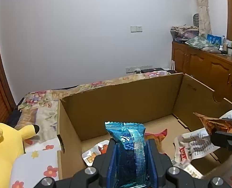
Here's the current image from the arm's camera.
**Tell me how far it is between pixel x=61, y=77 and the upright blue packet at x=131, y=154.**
2023 mm

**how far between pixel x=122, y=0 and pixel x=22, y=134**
1861 mm

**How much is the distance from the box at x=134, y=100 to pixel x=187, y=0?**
2330 mm

